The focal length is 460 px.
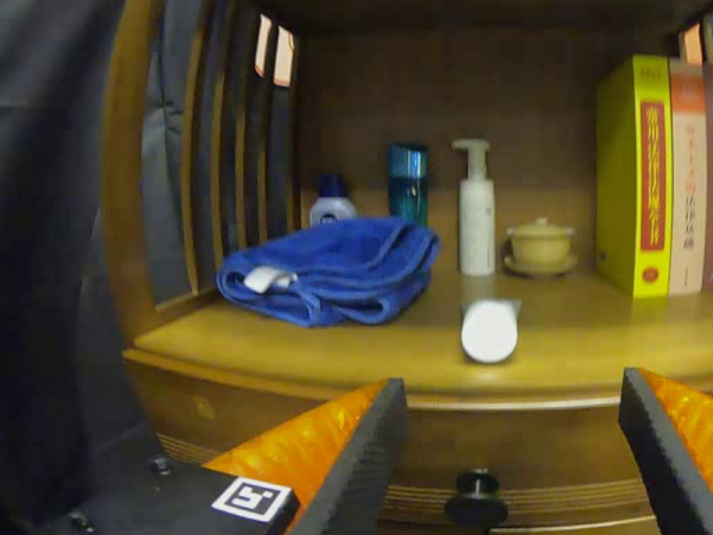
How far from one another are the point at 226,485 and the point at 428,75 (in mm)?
688

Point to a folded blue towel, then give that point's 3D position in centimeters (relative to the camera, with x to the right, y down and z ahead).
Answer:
[332, 269], at (-2.4, 0.3, 44.5)

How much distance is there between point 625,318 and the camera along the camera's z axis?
377 millimetres

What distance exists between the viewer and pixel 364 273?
443 millimetres

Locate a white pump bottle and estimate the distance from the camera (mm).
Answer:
(474, 209), 612 mm

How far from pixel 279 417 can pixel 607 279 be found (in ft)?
1.49

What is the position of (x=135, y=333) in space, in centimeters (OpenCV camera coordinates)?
(-21.5, 7.7, 39.4)

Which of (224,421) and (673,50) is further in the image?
(673,50)

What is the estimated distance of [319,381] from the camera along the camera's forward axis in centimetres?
32.7

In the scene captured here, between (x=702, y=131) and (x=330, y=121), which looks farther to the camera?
(x=330, y=121)

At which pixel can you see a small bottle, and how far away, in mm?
(332, 202), 660 mm

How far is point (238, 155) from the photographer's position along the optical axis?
1.860 ft

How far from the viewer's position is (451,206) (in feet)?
2.19

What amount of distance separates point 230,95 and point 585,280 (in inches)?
21.02

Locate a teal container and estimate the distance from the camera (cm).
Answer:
[405, 183], 62.7 cm

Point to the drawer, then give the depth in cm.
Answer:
(481, 453), 28.7 cm

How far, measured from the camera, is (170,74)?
1066 millimetres

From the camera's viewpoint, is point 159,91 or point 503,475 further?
point 159,91

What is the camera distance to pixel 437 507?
0.30 meters

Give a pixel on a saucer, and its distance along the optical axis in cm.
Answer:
[542, 272], 56.2 cm

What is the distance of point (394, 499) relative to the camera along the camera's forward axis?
1.029 feet

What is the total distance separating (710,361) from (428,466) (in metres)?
0.23

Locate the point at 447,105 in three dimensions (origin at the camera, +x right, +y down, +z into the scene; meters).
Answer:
(0.128, -0.281, 0.640)
